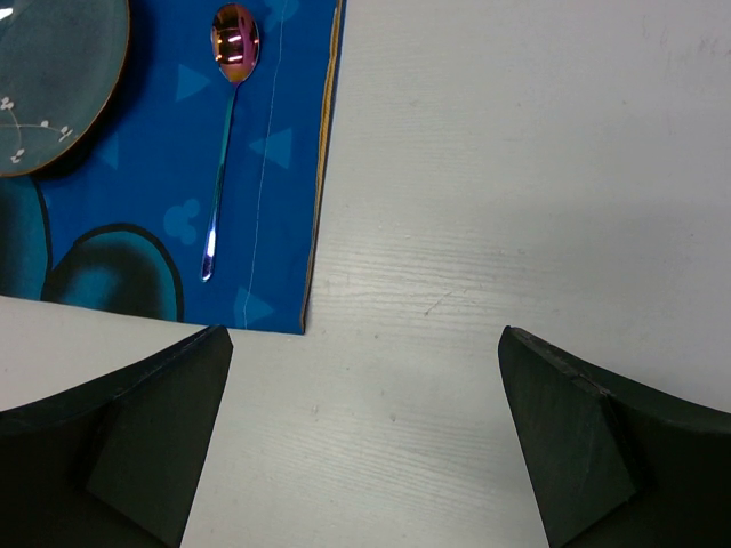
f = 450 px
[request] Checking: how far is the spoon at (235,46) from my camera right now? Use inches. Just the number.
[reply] 13.0
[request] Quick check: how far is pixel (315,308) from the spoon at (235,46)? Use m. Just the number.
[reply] 0.204
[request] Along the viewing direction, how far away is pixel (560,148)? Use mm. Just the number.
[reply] 269
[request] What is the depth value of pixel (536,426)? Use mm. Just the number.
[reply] 115
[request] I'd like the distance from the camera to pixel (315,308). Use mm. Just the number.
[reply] 303
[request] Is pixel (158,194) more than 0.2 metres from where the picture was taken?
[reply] Yes.
